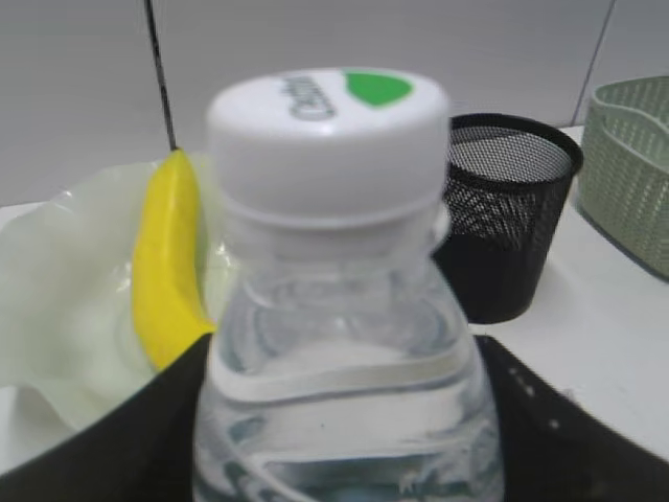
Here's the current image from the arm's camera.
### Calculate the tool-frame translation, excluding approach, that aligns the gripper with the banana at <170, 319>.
8.6 cm to the left / 5.8 cm down

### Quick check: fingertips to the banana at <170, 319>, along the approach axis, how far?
12.7 cm

